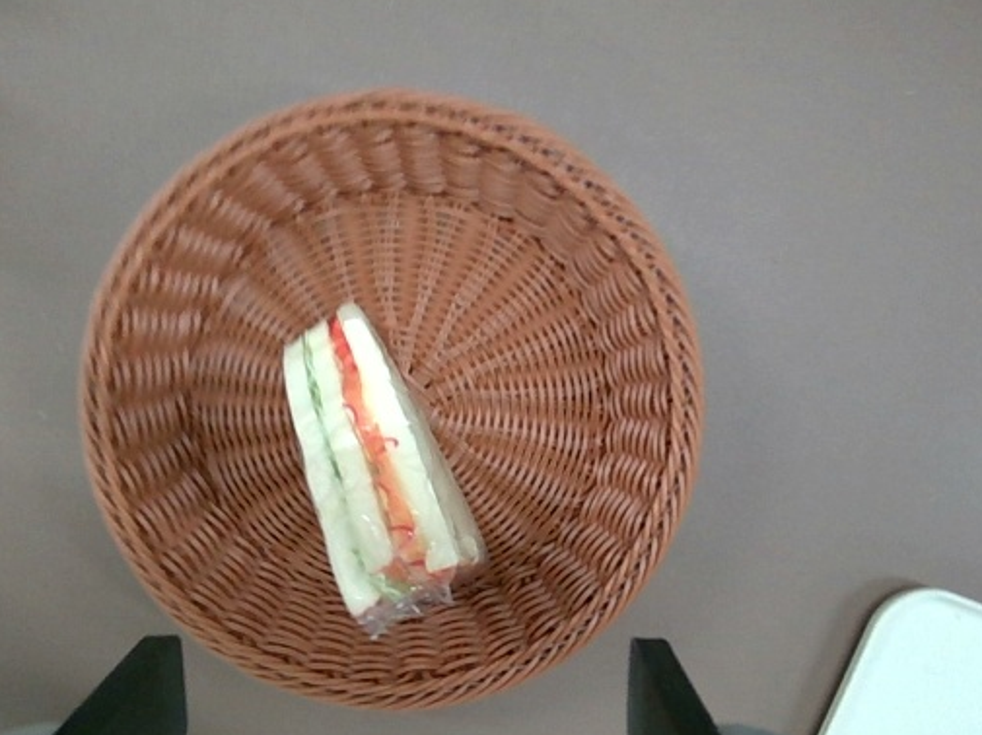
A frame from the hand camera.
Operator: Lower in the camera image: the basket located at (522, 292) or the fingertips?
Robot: the fingertips
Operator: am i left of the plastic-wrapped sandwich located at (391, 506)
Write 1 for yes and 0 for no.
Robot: 0
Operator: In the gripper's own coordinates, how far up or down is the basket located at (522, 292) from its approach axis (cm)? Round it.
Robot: 7 up
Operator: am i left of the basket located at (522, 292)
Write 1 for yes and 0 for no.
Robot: 1
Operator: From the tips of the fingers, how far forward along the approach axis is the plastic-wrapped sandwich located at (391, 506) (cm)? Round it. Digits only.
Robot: 14
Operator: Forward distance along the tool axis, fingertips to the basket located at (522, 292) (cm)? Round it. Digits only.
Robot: 24
